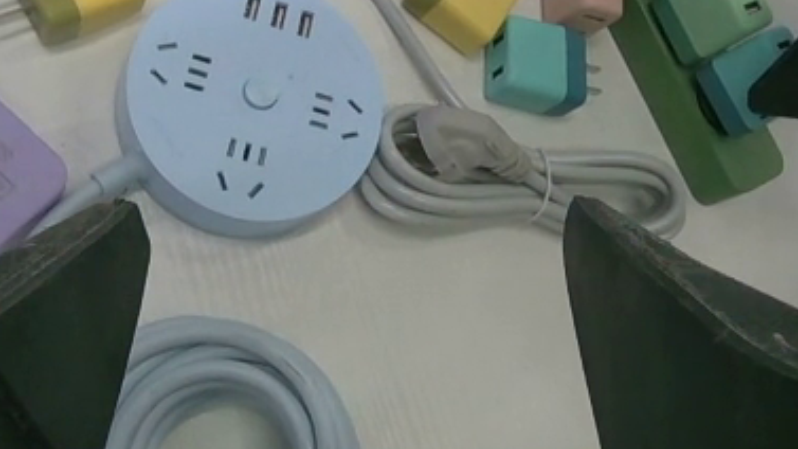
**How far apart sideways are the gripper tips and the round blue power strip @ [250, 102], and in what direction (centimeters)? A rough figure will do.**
left by 5

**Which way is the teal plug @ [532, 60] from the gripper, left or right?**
right

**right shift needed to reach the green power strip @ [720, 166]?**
yep

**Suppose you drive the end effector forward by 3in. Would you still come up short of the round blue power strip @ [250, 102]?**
yep

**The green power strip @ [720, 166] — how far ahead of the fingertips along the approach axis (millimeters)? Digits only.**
170

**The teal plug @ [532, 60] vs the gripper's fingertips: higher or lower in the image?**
higher

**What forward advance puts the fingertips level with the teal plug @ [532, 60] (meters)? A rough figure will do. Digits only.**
0.19

